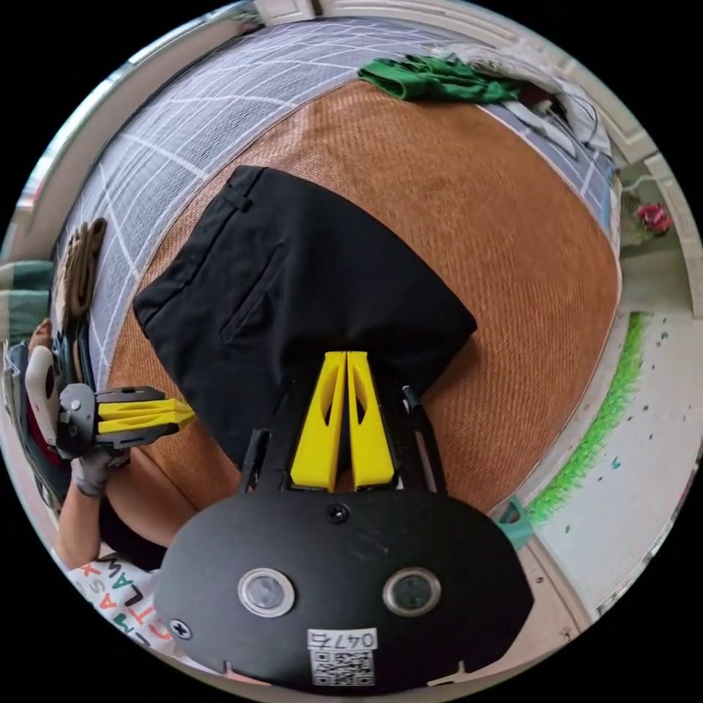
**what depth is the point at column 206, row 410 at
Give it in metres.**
It's about 0.267 m away.

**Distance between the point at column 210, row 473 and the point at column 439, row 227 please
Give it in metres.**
That's roughly 0.566 m.

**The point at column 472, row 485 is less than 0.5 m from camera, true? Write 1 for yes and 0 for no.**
1

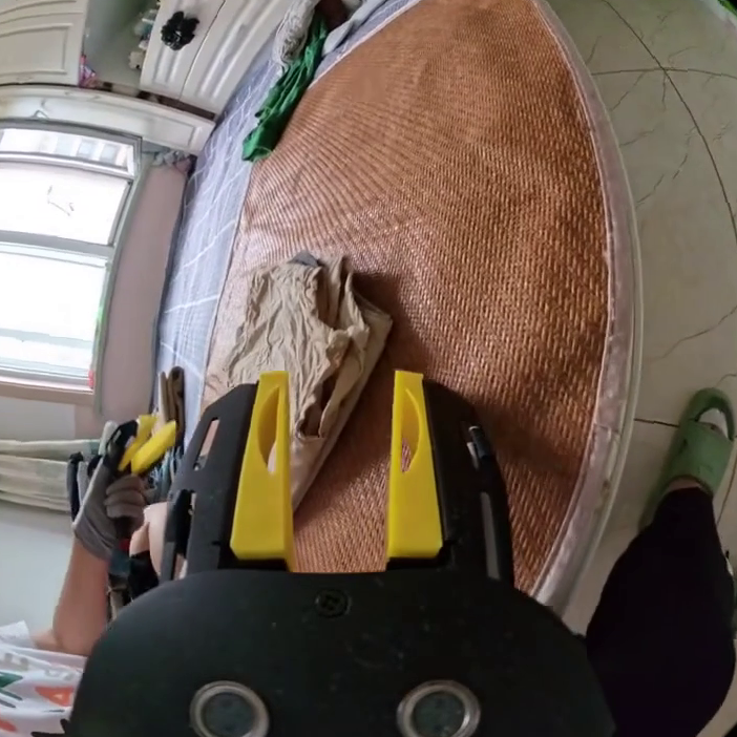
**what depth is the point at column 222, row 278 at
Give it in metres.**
It's about 0.812 m away.

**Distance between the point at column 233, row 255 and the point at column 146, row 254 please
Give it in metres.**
That's roughly 2.084 m.

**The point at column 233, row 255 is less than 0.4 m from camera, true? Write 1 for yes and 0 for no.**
0

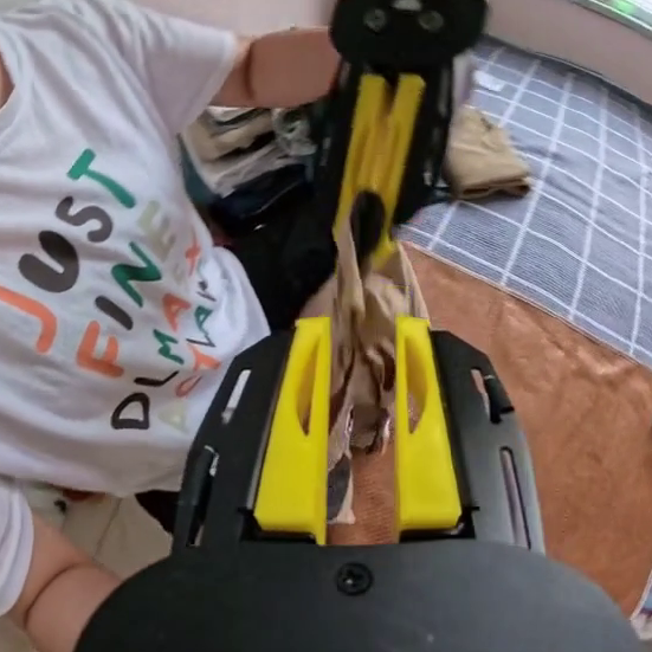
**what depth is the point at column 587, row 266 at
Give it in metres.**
It's about 0.904 m away.

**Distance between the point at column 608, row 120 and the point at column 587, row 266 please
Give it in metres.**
That's roughly 1.148 m.

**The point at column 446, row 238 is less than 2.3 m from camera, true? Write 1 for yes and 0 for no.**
1

